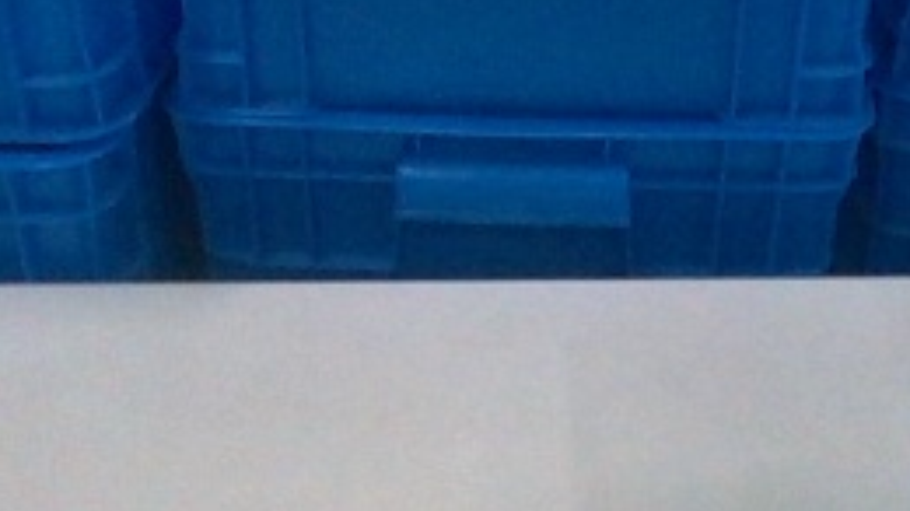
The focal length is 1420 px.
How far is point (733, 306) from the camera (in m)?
0.586
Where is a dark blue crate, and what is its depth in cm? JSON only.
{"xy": [302, 194], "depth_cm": 64.5}
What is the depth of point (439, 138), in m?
0.622
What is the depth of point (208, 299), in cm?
59.1
